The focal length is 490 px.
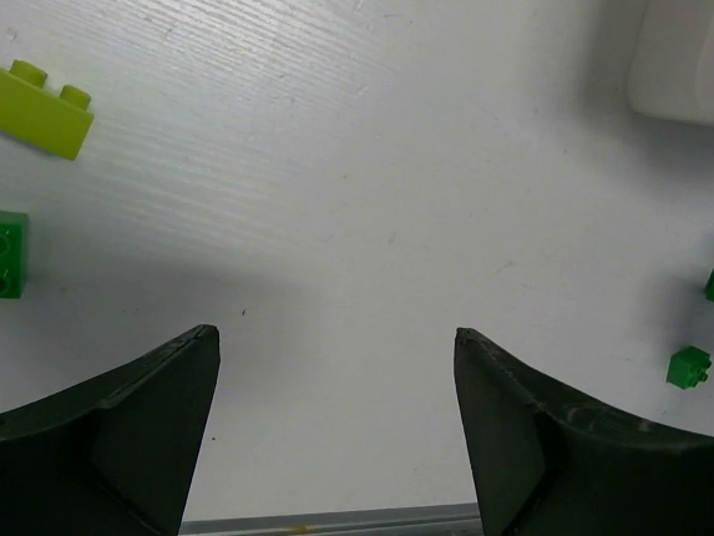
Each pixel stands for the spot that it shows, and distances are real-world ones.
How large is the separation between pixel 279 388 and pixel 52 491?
0.225 m

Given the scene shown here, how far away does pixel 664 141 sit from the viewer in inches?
14.59

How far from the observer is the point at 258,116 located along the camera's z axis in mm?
233

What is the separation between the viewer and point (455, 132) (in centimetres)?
28.5

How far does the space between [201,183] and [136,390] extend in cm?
15.5

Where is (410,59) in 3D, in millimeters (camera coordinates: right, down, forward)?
(28, -109, 258)

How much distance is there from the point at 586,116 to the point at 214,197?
247 millimetres

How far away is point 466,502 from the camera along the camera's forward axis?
415 millimetres

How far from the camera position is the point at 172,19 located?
8.04 inches

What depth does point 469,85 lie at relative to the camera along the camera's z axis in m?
0.279

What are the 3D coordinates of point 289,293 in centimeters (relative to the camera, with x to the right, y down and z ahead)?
(-3.7, 1.4, 27.2)

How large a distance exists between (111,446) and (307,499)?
27.8cm

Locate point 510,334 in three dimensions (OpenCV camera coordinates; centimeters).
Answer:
(11.5, 5.0, 36.5)

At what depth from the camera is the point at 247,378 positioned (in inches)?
10.91

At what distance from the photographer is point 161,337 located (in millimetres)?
247

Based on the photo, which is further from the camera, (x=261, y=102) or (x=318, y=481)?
(x=318, y=481)

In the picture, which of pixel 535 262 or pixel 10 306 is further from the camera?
pixel 535 262

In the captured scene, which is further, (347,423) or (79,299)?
(347,423)

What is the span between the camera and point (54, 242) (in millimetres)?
211

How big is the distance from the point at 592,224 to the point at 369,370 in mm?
201

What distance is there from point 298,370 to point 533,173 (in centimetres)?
19.7

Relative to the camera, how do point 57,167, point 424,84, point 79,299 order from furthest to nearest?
point 424,84 → point 79,299 → point 57,167

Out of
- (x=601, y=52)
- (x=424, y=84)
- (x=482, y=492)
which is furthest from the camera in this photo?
(x=601, y=52)
